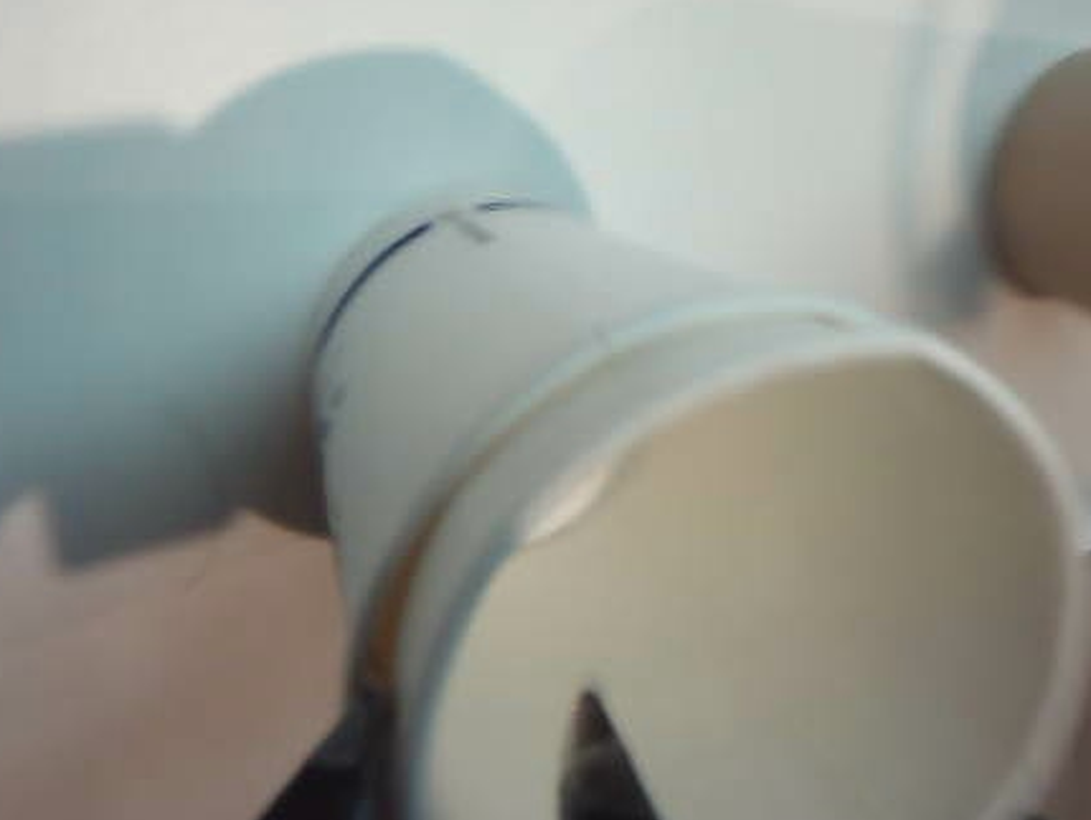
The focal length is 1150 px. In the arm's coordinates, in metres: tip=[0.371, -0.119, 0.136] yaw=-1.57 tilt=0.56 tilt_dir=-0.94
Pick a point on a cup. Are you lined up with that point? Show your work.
Cup: at (775, 605)
Spot straight below the gripper: (426, 659)
Error right in the image ≈ 0.061 m
Error up in the image ≈ -0.020 m (measured in the arm's xy plane; from this camera angle, the point appears above the landing spot)
Image right, in the arm's axes = (cos(yaw), sin(yaw)) = (cos(-1.57), sin(-1.57)) = (0.001, -1.000)
Image up, in the arm's axes = (-sin(yaw), cos(yaw)) = (1.000, 0.001)
Move = error right · image right + error up · image up = 0.061 · (0.001, -1.000) + (-0.020) · (1.000, 0.001) = (-0.020, -0.061) m
Goal = tip + move = (0.371, -0.119) + (-0.020, -0.061) = (0.351, -0.180) m
Length of the move = √((-0.020)² + (-0.061)²) = 0.064 m
Lined up (within 0.02 m)? 0.064 ≥ 0.02, so no
